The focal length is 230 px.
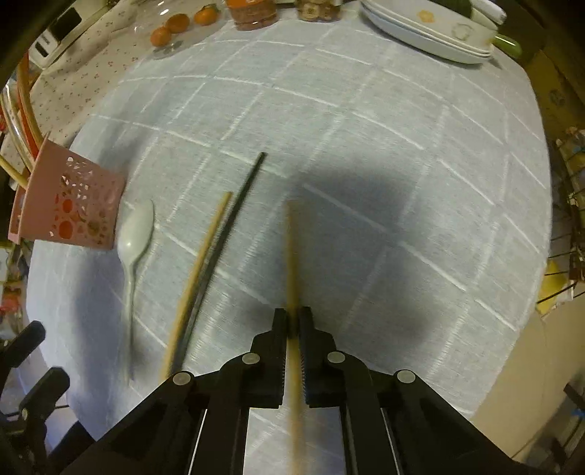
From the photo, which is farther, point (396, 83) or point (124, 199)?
point (124, 199)

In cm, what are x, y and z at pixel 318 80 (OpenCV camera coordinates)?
(2.1, -14.7, 14.4)

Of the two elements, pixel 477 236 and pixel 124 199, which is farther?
pixel 124 199

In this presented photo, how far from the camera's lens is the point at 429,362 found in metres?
0.11

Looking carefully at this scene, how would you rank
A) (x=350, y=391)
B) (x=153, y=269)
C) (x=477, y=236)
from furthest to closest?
(x=153, y=269)
(x=477, y=236)
(x=350, y=391)

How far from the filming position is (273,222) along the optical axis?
0.446 ft

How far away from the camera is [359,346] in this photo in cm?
12.2

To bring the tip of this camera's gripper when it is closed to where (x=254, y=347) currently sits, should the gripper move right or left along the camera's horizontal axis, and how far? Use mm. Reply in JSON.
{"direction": "left", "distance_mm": 18}

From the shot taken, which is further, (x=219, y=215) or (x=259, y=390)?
(x=219, y=215)

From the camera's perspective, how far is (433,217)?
12.3 cm

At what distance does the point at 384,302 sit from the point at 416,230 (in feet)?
0.16

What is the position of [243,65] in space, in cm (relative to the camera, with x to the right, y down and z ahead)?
(-4.9, -18.5, 15.5)

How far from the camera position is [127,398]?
13.9cm

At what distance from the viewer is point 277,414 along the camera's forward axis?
123mm

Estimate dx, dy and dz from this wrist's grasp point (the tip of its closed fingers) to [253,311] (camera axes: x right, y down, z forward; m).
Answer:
(-0.025, -0.004, 0.003)

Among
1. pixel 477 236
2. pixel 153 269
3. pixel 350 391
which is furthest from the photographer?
pixel 153 269

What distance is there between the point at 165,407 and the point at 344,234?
0.12 meters

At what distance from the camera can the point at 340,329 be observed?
124 mm

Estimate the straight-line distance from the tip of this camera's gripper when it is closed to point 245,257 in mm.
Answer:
47

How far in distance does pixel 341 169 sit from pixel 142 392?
0.24m

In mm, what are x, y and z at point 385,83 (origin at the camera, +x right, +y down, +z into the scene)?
(77, -146, 136)

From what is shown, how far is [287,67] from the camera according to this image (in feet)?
0.49

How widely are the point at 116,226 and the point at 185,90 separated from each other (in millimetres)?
149

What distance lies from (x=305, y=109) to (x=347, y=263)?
0.12 metres

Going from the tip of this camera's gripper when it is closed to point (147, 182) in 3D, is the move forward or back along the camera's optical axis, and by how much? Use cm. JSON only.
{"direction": "forward", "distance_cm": 2.4}

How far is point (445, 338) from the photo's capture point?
114 mm

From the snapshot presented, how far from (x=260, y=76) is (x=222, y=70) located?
0.05 meters
